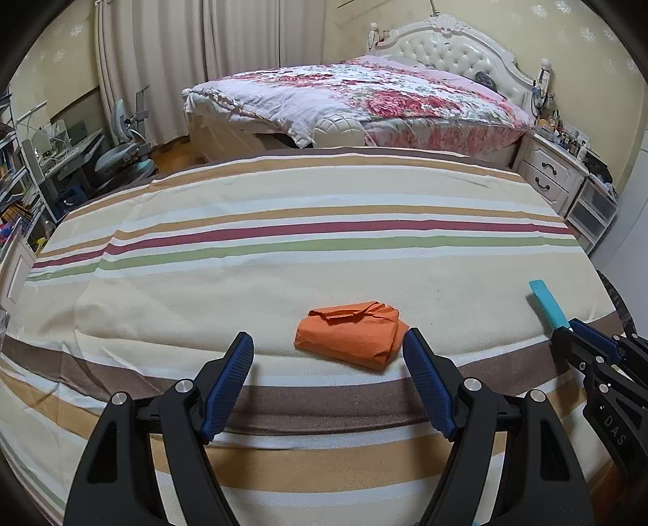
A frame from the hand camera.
Range to the striped tablecloth at (284, 251)? Tell me briefly.

17.4 cm.

Tell me which of the crumpled orange paper wad at (350, 339) and the spot at pixel (409, 125) sits nearer to the lens. Answer in a sentence.

The crumpled orange paper wad at (350, 339) is the nearer one.

Okay, the spot at pixel (379, 334) versus the spot at pixel (331, 222): which one's closer to the camera? Answer in a sentence.

The spot at pixel (379, 334) is the nearer one.

What's the camera depth reading for the spot at pixel (305, 194)? Answer in a sentence.

The depth is 21.8 cm.

Range to the spot at pixel (263, 347)? Answer in a sentence.

I'd say 12.9 cm.

Give me the depth of the spot at pixel (454, 193). Answer in a sentence.

The spot at pixel (454, 193) sits about 22.7 cm away.

How far is the crumpled orange paper wad at (350, 339) to the spot at pixel (409, 125)? Tell me briefly.

56.8 cm

